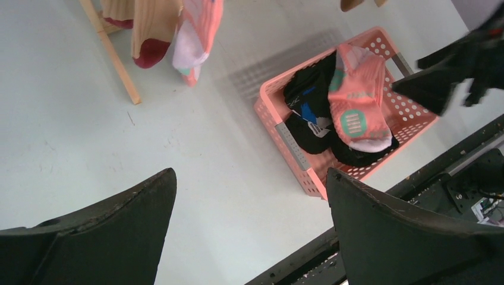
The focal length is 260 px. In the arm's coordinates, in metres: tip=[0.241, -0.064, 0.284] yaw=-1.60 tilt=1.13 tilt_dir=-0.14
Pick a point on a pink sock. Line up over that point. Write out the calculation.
Pink sock: at (361, 127)
Where the gripper would land: (210, 193)
Offset right in the image ≈ 0.257 m
Offset up in the image ≈ 0.116 m
Image right, in the arm's axes = (cos(yaw), sin(yaw)) = (cos(-1.60), sin(-1.60)) = (-0.029, -1.000)
Image up, in the arm's axes = (-sin(yaw), cos(yaw)) = (1.000, -0.029)
Move = offset right × image right + offset up × image up = 0.257 × (-0.029, -1.000) + 0.116 × (1.000, -0.029) = (0.109, -0.260) m
New position = tip + move = (0.241, -0.064) + (0.109, -0.260) = (0.350, -0.324) m
Length of the move = √(0.109² + (-0.260)²) = 0.282 m
Already lined up (within 0.02 m)? 0.282 ≥ 0.02, so no
